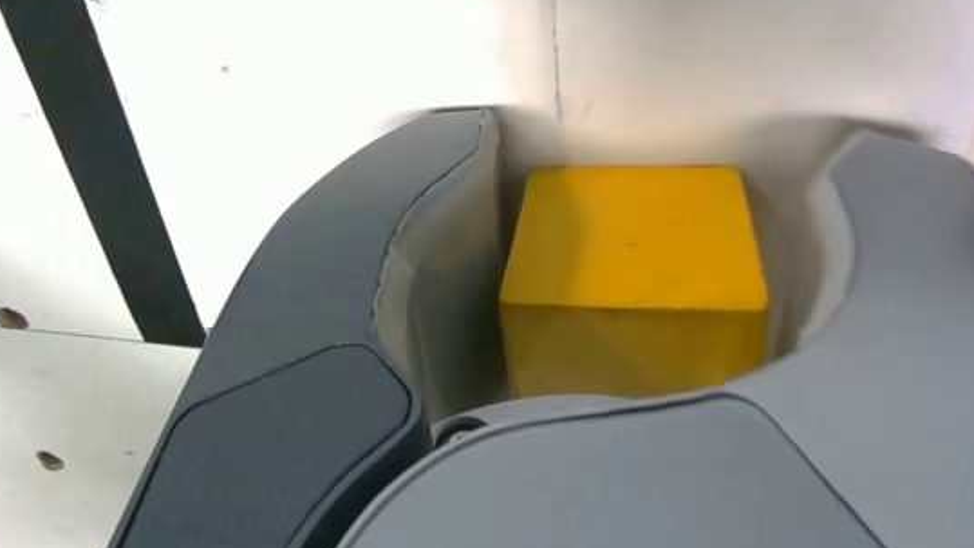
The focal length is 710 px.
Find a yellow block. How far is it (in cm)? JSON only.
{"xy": [635, 286], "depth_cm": 11.0}
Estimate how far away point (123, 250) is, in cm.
17.2
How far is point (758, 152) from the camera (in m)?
0.13
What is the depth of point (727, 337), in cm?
10.6
